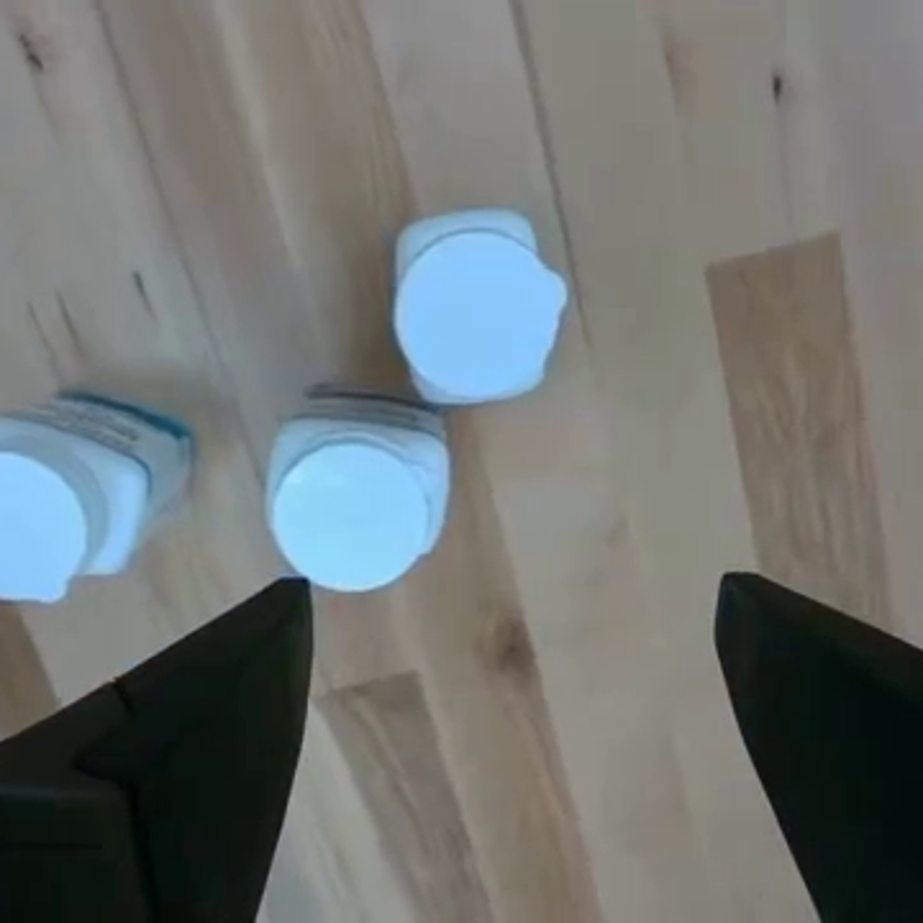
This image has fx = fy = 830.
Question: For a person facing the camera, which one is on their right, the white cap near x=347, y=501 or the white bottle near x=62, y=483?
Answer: the white bottle

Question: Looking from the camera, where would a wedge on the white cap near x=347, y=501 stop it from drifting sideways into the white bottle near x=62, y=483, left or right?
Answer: left

